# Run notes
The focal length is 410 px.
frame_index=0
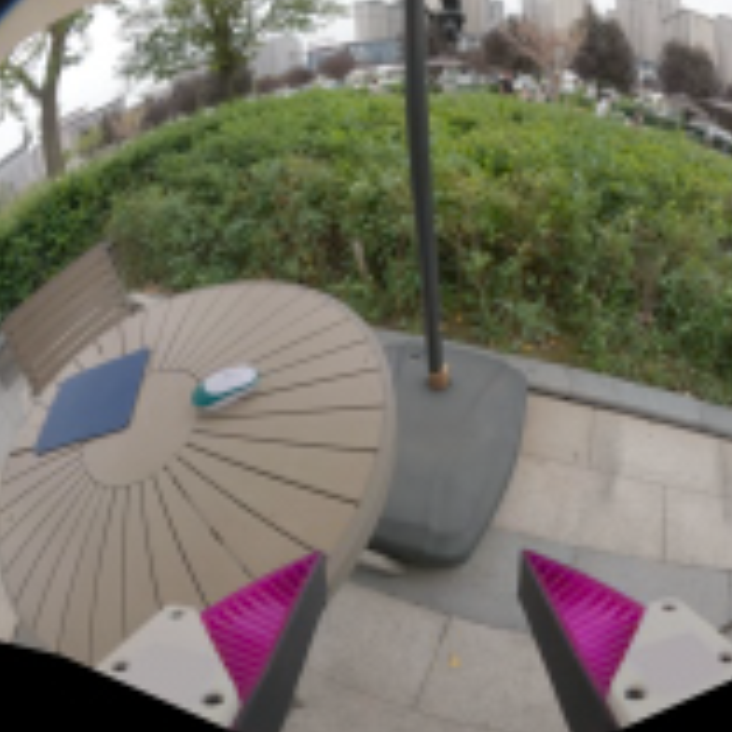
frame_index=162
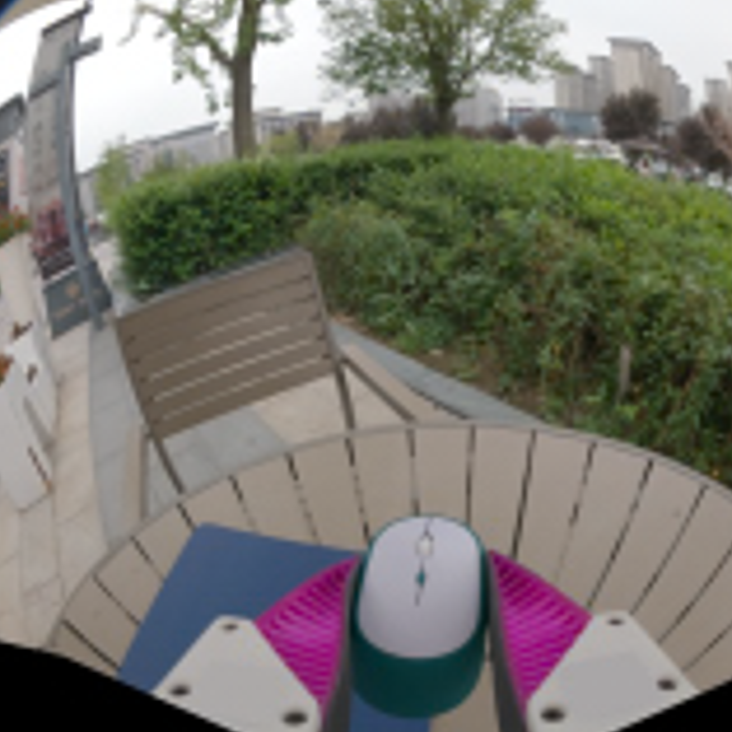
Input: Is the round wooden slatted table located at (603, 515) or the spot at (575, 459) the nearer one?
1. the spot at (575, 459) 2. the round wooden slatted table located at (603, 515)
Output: 2. the round wooden slatted table located at (603, 515)
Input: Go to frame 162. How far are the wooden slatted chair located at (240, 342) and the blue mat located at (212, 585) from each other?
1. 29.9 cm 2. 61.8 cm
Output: 2. 61.8 cm
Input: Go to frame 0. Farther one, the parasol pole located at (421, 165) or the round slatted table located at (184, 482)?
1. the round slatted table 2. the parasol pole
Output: 2. the parasol pole
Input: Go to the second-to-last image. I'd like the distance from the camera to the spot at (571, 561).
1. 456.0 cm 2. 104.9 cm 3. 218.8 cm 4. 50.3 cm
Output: 2. 104.9 cm
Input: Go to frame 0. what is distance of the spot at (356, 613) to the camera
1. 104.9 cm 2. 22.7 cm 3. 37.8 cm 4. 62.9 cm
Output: 1. 104.9 cm
